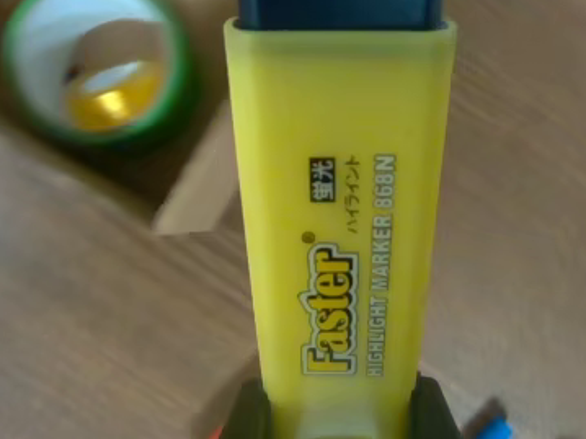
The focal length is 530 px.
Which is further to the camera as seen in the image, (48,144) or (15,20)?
(48,144)

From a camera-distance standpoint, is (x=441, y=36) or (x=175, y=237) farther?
(x=175, y=237)

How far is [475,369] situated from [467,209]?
0.322 feet

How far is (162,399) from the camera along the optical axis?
12.97 inches

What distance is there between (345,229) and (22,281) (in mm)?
321

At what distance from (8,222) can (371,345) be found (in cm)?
32.1

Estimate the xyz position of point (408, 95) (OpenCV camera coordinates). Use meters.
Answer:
(0.013, -0.013, 0.056)

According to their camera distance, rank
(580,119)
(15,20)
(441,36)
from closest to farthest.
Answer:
(441,36)
(15,20)
(580,119)

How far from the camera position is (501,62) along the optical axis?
31.6 cm

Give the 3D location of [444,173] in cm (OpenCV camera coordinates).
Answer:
(9.4, -2.8, 31.8)

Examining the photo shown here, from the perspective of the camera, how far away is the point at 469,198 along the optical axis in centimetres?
31.7

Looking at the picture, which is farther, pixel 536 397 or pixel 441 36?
pixel 536 397

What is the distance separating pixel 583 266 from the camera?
0.312 metres

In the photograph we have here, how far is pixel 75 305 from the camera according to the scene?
0.333 metres

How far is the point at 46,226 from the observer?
334mm

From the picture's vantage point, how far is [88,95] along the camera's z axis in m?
0.301

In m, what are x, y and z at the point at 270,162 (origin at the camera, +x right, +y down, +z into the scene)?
(-0.002, -0.007, 0.061)

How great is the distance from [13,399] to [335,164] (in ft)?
1.129

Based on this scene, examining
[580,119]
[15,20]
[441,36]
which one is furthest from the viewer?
[580,119]

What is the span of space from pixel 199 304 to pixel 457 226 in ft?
0.538

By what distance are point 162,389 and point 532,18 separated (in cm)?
32.3

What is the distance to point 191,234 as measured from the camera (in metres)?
0.327

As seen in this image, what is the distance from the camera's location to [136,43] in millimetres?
330
